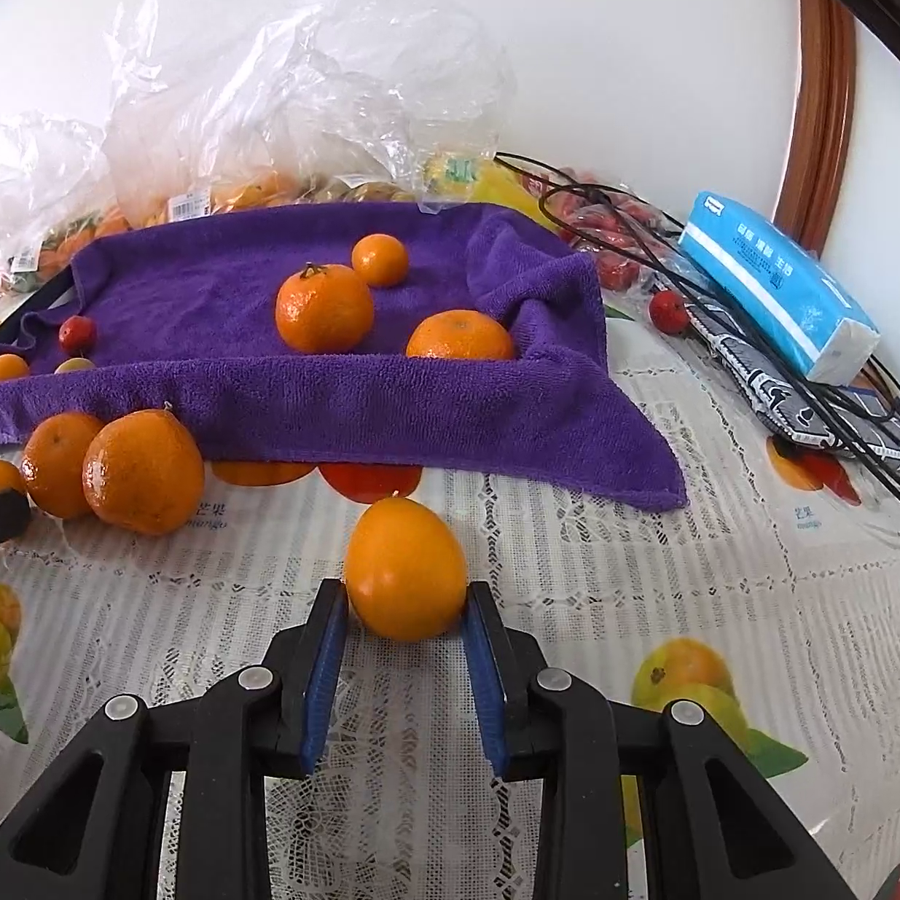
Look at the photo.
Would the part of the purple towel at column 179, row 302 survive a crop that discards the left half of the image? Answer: no
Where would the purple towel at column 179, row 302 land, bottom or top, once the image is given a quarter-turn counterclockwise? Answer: bottom
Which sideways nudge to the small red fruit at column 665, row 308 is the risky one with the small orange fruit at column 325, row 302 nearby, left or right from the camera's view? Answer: left
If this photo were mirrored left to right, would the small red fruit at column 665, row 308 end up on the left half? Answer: yes
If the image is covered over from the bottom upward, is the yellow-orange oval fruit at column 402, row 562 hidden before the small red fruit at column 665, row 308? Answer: yes
